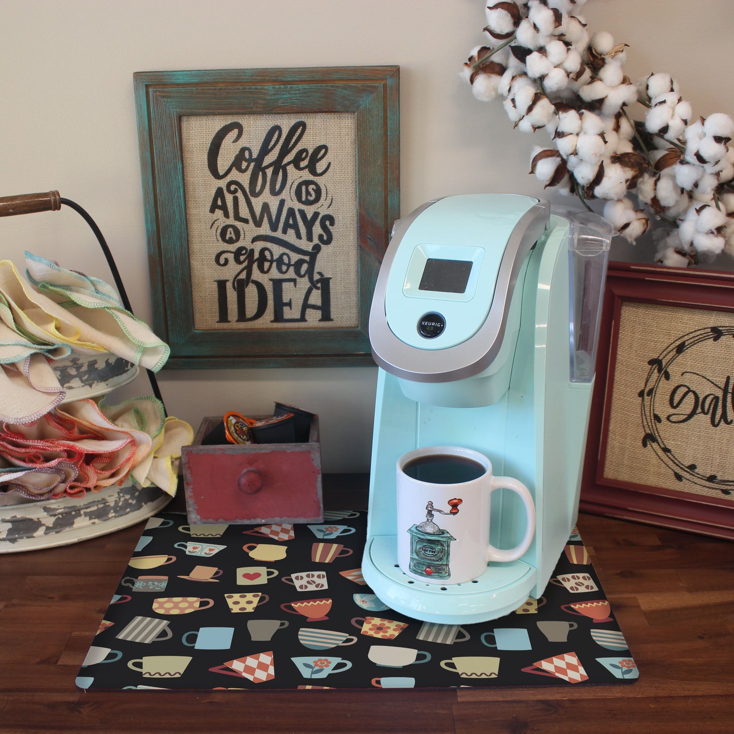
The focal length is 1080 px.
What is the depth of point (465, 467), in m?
0.865
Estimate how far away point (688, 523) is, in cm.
96.1
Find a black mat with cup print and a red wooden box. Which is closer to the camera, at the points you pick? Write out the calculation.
Black mat with cup print: pixel (327, 620), depth ≈ 84.5 cm
Red wooden box: pixel (253, 480), depth ≈ 96.1 cm
Compare the depths: 84.5 < 96.1
Closer: black mat with cup print
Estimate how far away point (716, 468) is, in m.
0.943
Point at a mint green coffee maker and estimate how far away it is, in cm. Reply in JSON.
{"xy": [485, 379], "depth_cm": 78.8}
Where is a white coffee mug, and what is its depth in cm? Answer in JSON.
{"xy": [451, 515], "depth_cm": 82.2}
